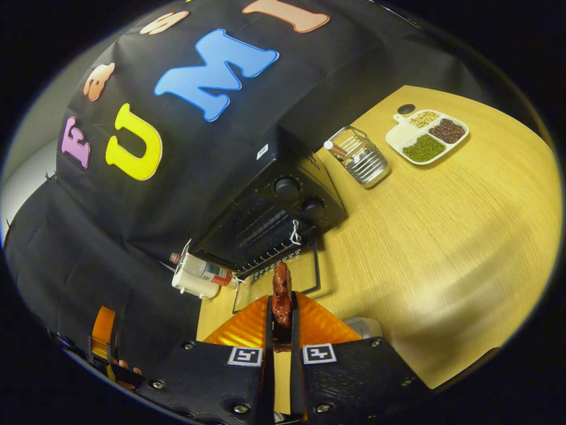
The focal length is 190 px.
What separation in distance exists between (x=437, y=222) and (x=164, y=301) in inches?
52.90

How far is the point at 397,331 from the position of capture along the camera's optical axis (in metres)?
0.149

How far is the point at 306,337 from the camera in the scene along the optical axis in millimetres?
73

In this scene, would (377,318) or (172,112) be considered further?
(172,112)

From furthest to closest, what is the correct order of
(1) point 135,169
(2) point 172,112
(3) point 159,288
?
1. (3) point 159,288
2. (1) point 135,169
3. (2) point 172,112

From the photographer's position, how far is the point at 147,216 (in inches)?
30.05

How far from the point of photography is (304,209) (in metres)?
0.298

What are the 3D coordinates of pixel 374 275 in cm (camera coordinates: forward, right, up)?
(22.6, 12.7, -9.8)

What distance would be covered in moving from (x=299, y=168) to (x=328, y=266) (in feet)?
0.617

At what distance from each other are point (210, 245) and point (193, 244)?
41 mm

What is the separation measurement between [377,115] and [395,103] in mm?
75

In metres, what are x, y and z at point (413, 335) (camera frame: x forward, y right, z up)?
(0.129, 0.147, -0.154)

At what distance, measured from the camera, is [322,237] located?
360 mm

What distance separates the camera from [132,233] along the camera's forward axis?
2.654 feet

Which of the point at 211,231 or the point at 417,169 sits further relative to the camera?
the point at 211,231

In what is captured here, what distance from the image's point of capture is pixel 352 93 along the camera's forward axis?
41.9 cm

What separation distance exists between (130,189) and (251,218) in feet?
2.187

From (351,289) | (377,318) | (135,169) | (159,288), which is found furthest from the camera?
(159,288)

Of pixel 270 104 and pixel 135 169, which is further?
pixel 135 169

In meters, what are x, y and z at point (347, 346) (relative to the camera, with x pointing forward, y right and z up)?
(0.059, 0.028, -0.065)

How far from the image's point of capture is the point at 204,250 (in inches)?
15.62

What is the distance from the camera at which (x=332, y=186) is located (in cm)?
34.8

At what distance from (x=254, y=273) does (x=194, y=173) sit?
468 millimetres
